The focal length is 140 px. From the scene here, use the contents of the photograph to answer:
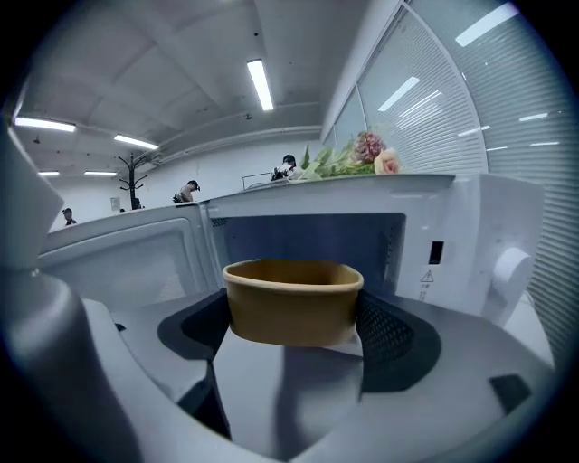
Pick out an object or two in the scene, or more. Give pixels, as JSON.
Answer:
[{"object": "container", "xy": [291, 299]}]

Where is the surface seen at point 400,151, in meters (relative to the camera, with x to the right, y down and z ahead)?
(0.993, -0.700, 0.940)

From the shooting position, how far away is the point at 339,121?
2089 millimetres

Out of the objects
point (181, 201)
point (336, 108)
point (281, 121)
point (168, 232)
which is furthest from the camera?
point (281, 121)

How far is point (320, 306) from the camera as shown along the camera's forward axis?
6.5cm

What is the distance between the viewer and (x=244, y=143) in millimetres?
3863

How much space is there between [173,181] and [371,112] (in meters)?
6.267

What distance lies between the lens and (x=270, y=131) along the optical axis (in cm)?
329.8

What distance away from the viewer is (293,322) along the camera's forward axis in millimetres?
67

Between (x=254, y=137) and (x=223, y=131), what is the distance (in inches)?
42.45

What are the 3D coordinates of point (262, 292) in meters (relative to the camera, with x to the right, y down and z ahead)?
(-0.014, 0.033, 0.067)

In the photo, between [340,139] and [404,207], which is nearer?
[404,207]

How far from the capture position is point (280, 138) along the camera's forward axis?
12.438ft

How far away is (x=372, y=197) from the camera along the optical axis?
12.1 centimetres

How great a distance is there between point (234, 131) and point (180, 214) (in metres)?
4.636

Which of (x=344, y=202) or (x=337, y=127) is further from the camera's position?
(x=337, y=127)

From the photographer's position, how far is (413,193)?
10.1 cm

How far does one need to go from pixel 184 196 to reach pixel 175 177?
310.5 centimetres
